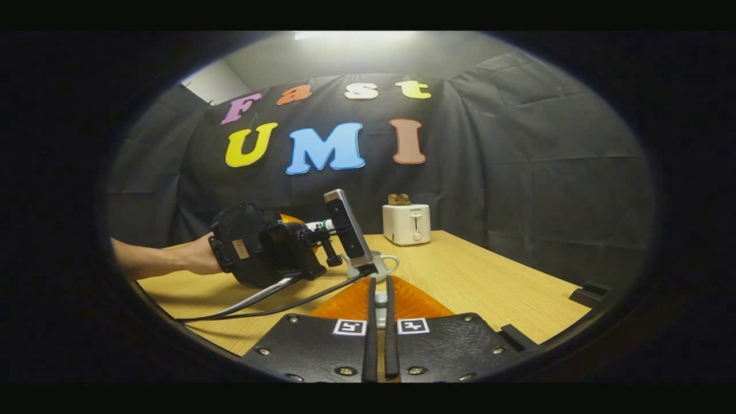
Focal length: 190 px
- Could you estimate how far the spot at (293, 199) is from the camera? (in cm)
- roughly 77.2 cm
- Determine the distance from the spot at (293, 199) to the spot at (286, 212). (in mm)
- roughly 75 mm
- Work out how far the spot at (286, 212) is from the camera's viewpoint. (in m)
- roughly 0.777 m
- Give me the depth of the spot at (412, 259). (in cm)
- roughly 43.7 cm
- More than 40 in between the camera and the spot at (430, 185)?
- no
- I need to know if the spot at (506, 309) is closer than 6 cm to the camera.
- no
